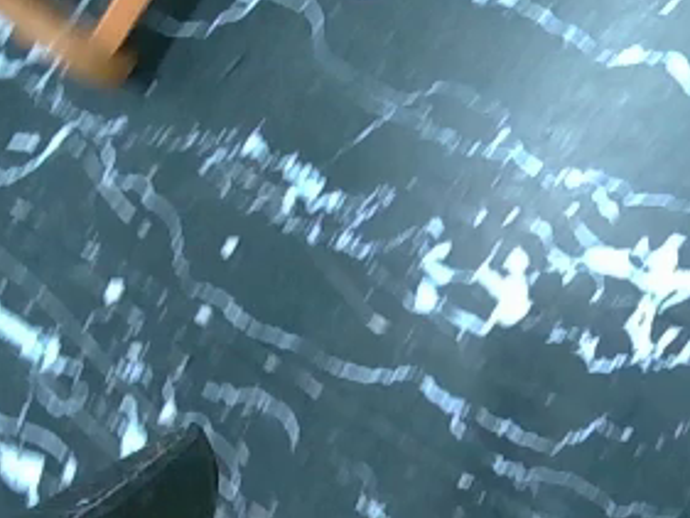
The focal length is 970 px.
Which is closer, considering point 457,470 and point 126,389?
point 457,470

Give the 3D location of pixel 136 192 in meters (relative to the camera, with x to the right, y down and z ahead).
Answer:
(-0.075, -0.023, 0.367)

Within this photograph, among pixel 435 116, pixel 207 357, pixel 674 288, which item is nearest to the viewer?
pixel 674 288

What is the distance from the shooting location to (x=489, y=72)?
1.075ft

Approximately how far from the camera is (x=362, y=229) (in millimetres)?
342

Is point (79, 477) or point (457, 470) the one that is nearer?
point (457, 470)

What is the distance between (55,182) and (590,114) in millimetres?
198

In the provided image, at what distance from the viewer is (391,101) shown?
1.109ft

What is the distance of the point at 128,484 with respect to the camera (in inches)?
4.65

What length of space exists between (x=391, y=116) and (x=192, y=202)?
0.079 meters

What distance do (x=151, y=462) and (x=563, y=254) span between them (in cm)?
22.0

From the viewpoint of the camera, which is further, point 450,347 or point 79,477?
point 79,477

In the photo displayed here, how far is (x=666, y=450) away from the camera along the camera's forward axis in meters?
0.313

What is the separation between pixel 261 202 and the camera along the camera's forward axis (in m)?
0.353

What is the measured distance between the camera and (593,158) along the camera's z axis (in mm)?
318

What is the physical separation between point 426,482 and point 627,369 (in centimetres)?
8.2

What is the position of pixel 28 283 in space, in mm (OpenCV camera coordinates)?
(-117, 10, 381)

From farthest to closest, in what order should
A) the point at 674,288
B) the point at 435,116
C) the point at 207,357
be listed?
1. the point at 207,357
2. the point at 435,116
3. the point at 674,288

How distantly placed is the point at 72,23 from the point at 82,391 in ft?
0.440

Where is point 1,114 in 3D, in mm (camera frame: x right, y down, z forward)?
(-126, -53, 382)

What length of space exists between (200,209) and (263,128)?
0.038 m

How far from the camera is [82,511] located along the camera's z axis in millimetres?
109

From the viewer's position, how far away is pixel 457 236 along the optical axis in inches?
13.08
